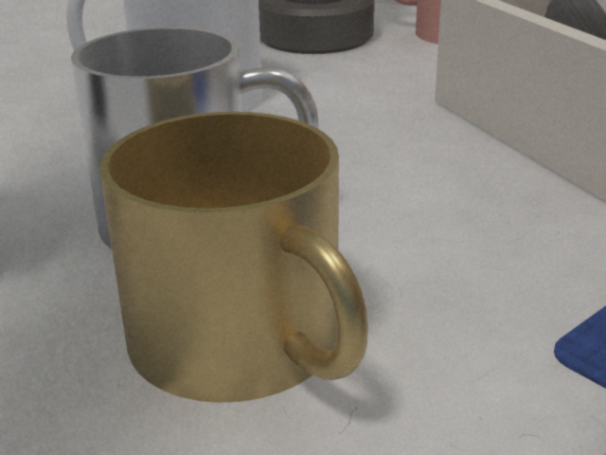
Q1. Estimate how far from the lens the mug at (232,265) is. [millimeters]
A1. About 275mm

Q2. What's the camera's distance to point (176,20)? [millimeters]
A2. About 502mm

Q3. Which is nearest the camera out of point (286,327) and point (178,60)?
A3. Point (286,327)

Q4. Depth reading at point (525,117)? [millimeters]
A4. About 474mm

Q5. Report the point-to-point distance between point (562,126) and the mug at (232,265). [millimeters]
A5. About 246mm

Q6. Work out how far point (176,20) is from point (286,327). [millimeters]
A6. About 271mm

